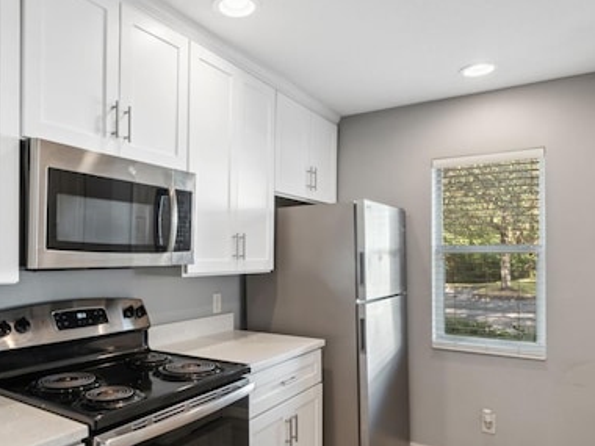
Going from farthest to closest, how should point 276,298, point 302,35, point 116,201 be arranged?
1. point 276,298
2. point 302,35
3. point 116,201

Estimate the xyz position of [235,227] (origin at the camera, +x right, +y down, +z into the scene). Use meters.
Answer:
(-0.33, 0.03, 2.53)

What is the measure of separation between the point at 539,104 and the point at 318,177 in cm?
141

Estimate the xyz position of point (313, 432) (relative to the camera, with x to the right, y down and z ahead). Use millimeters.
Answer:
(83, 1142, 2594)

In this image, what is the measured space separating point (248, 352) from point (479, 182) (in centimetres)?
198

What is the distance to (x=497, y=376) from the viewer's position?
3176mm

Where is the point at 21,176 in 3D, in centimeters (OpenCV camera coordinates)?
(-91, -15, 152)

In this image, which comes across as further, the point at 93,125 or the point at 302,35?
the point at 302,35

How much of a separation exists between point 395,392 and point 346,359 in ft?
1.94

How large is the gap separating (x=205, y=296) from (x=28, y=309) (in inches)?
44.5

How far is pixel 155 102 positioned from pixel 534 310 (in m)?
2.57

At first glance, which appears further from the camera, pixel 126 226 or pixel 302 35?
pixel 302 35

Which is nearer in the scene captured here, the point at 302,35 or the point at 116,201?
the point at 116,201

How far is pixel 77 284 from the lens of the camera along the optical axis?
1.96 m

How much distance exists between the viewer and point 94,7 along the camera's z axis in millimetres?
1777

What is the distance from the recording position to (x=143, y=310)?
86.5 inches

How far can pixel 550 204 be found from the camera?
3.13 m

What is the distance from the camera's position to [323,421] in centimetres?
273

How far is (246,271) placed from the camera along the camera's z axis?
260 cm

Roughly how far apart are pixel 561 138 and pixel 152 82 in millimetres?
2436

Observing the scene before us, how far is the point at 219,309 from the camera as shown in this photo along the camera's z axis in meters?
2.83

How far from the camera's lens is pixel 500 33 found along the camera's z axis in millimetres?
2504

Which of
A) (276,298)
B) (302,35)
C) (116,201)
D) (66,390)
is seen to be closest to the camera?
(66,390)
